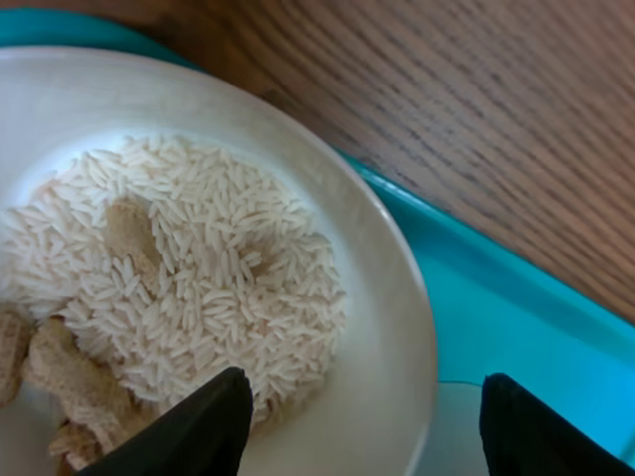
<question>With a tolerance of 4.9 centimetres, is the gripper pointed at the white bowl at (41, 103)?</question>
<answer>no</answer>
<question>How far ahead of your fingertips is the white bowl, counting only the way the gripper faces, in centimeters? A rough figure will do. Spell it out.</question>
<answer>three centimetres</answer>
